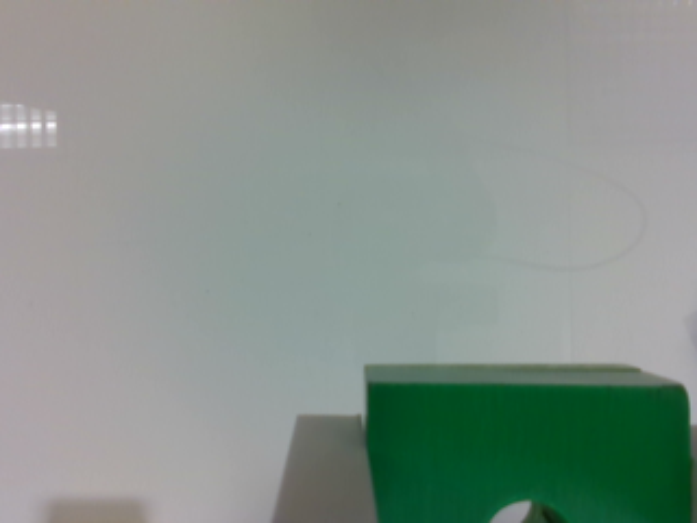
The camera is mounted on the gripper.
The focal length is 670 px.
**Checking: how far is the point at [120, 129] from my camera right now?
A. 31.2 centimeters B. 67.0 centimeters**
A

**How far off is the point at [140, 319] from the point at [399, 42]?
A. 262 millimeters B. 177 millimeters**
B

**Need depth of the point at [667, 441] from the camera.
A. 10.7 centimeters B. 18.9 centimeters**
A

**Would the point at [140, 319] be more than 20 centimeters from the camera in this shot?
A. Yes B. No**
A

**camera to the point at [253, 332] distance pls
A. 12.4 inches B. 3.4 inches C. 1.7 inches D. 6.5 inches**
A

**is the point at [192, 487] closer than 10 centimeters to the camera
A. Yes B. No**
B

